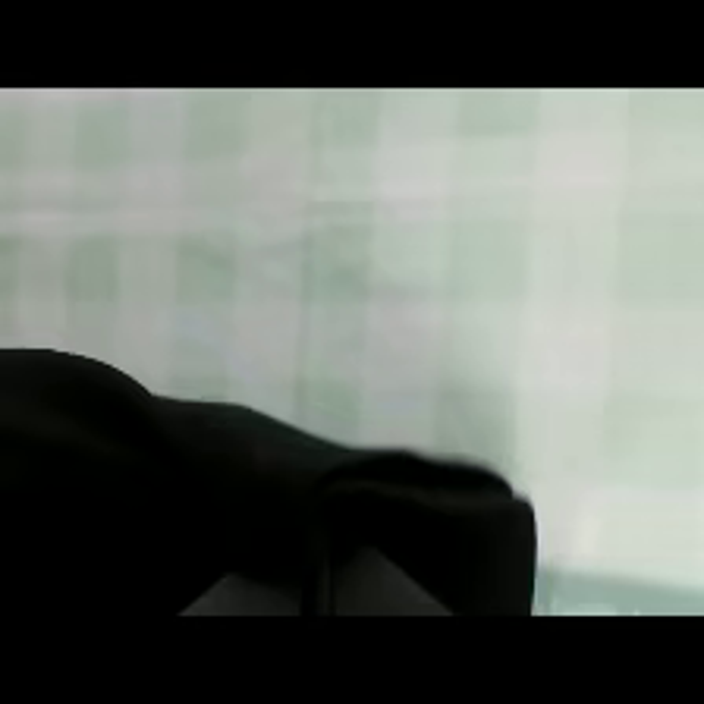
Query: Of pixel (589, 498) and pixel (187, 363), is the latter farther from the camera?
[1] No [2] Yes
Result: 2
Query: Would you say pixel (58, 221) or pixel (579, 479) is farther from the camera?
[1] pixel (579, 479) [2] pixel (58, 221)
Result: 2
Query: Estimate how far from the lens pixel (444, 435) is.
[1] 10.0 inches [2] 14.6 inches [3] 6.8 inches
Result: 2
